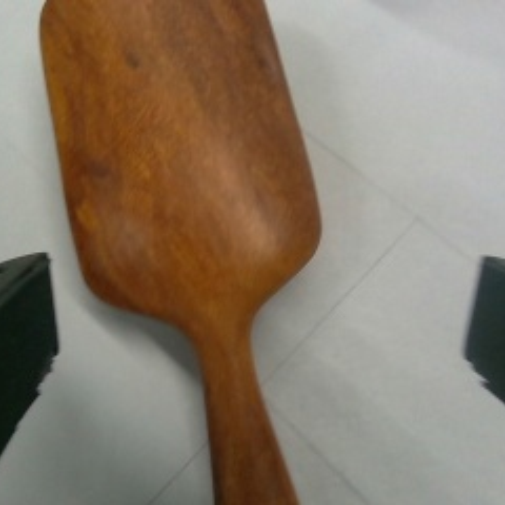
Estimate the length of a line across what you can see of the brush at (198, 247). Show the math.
Physical size ≈ 7.5 cm
Edge pixels: (83, 267), (321, 227)
Size in the image = √((321 - 83)² + (267 - 227)²) = 241 px
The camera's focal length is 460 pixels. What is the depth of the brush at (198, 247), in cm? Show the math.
Depth = focal length × physical size / size in the image = 460 × 7.5 / 241 = 14.3 cm
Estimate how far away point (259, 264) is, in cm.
13.2
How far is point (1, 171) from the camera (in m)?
0.20
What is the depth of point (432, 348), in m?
0.16
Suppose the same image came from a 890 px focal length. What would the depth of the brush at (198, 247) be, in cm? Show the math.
Depth = focal length × physical size / size in the image = 890 × 7.5 / 241 = 27.7 cm
